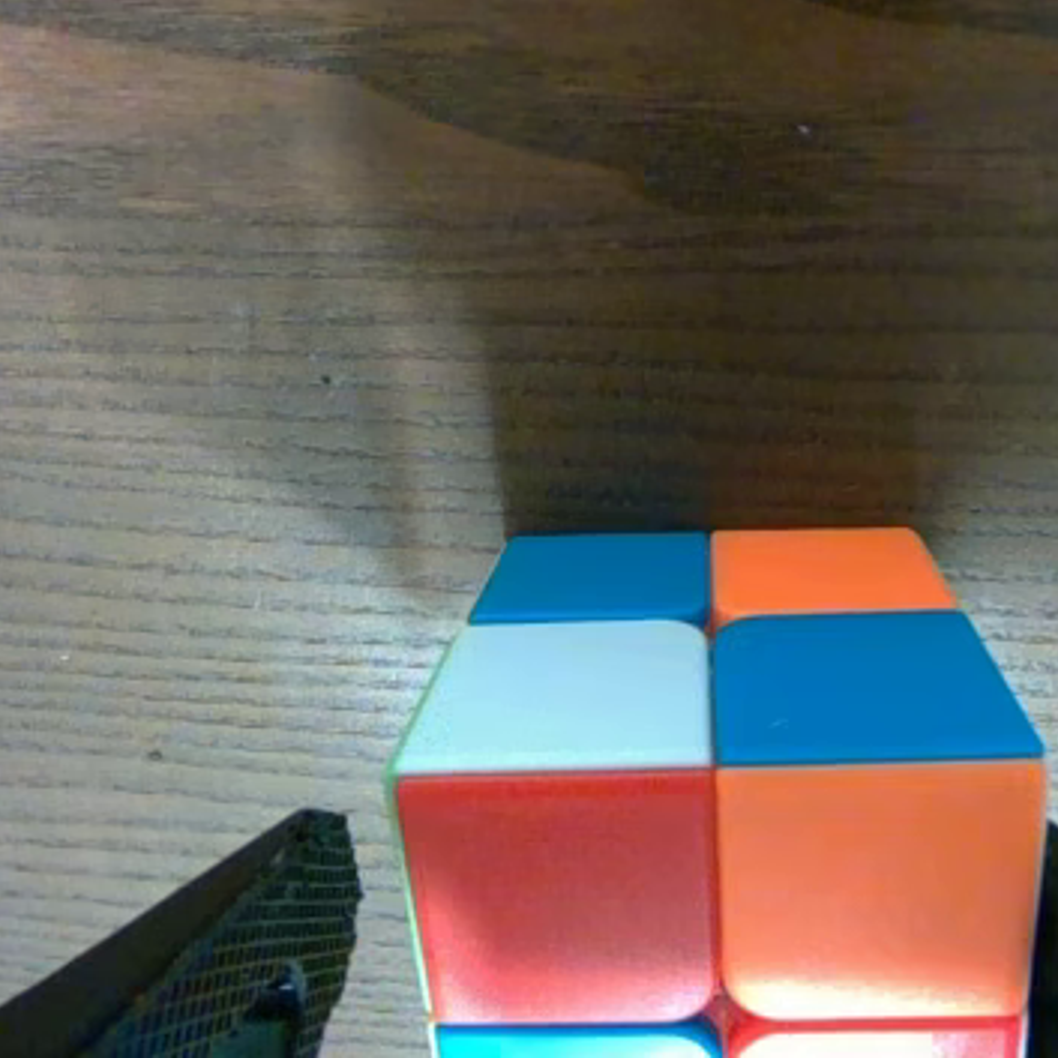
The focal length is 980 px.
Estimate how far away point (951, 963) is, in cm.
7.6
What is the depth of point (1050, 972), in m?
0.082
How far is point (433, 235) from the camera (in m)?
0.108
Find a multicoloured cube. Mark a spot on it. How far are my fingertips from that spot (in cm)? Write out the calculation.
Where the fingertips would meet: at (641, 865), depth ≈ 9.5 cm
Multicoloured cube: at (714, 777), depth ≈ 7.2 cm
Forward = object depth − fingertip depth = 7.2 − 9.5 = -2.3 cm
Right of the fingertips ≈ 0.6 cm
Down from the fingertips ≈ -1.5 cm
Distance = √(forward² + right² + down²) = √((-2.3)² + 0.6² + (-1.5)²) = 2.8 cm
